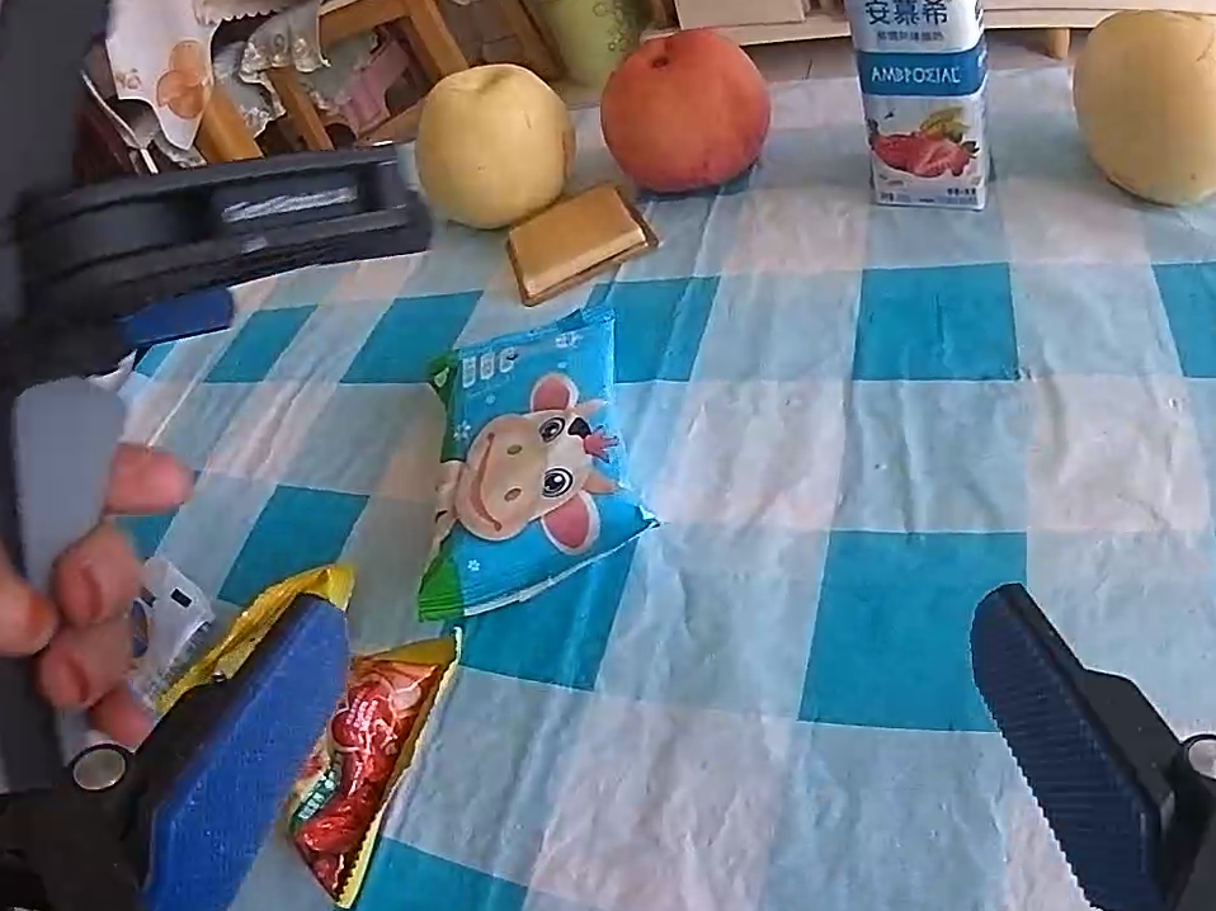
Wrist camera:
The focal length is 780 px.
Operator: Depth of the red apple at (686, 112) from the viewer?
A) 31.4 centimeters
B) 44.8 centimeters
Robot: A)
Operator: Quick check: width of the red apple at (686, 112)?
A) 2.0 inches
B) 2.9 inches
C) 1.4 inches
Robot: B)
